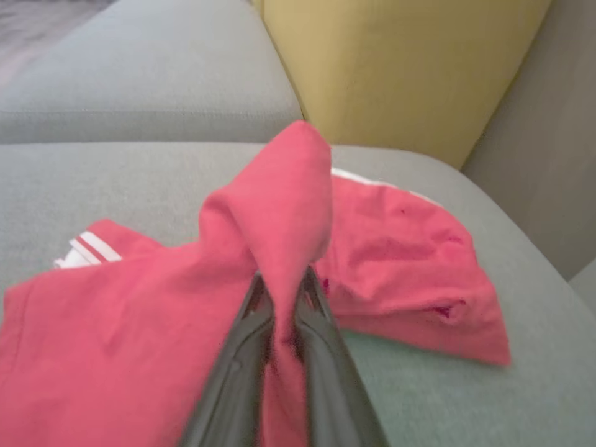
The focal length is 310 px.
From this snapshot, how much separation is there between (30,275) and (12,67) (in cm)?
199.5

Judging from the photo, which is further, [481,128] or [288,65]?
[288,65]

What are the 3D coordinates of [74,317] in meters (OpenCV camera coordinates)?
(-0.124, 0.052, 0.157)

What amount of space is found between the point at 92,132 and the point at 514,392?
0.624m

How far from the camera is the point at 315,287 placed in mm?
88

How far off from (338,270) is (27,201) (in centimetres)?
26.7

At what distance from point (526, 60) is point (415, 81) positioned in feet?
0.650

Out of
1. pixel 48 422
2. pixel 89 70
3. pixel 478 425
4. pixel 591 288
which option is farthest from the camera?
pixel 591 288

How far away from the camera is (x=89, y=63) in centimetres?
56.4

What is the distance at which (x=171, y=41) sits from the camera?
2.284ft

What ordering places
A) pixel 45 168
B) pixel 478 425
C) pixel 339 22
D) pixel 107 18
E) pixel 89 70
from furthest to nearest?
pixel 107 18, pixel 89 70, pixel 339 22, pixel 45 168, pixel 478 425

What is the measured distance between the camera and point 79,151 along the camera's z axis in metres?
0.326

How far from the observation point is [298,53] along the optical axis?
2.369 feet

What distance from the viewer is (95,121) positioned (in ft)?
1.617

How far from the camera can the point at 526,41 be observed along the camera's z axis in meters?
0.489

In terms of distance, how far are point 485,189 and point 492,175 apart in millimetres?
29

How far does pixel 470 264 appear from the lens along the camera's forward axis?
0.223 metres

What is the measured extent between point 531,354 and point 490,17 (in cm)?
46.5

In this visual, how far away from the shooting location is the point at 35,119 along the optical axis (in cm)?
47.4

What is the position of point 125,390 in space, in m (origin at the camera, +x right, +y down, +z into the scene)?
(-0.078, 0.076, 0.127)

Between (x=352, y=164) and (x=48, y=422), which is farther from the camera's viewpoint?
(x=352, y=164)

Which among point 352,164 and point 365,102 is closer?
point 352,164

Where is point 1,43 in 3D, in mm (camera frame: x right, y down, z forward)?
(-1814, -1115, 1770)
